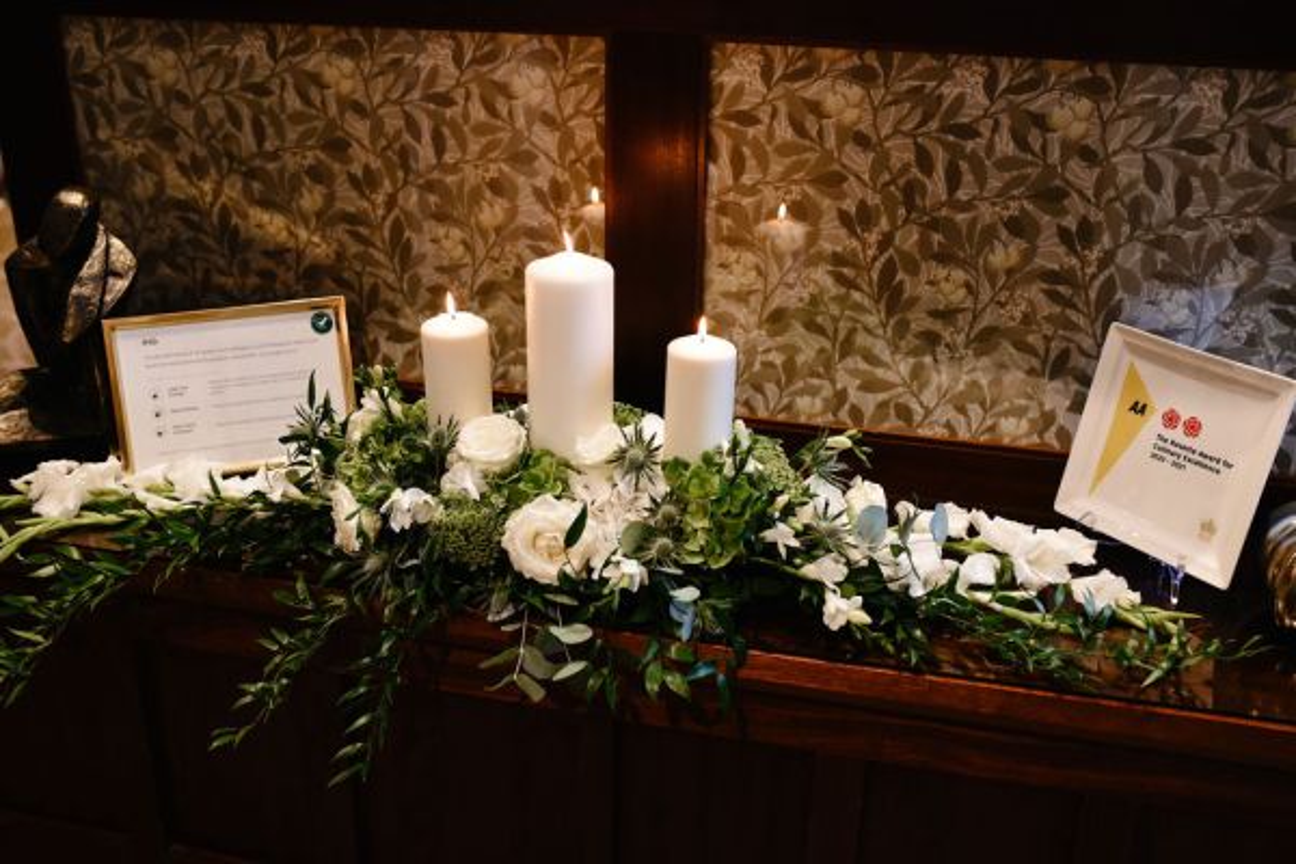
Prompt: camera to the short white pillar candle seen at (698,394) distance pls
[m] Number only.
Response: 1.5

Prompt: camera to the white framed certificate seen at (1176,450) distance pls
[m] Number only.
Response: 1.5

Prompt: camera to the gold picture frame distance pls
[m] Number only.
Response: 1.7

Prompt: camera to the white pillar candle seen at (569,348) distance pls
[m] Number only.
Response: 1.5

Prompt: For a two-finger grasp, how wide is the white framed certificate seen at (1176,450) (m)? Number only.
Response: 0.2

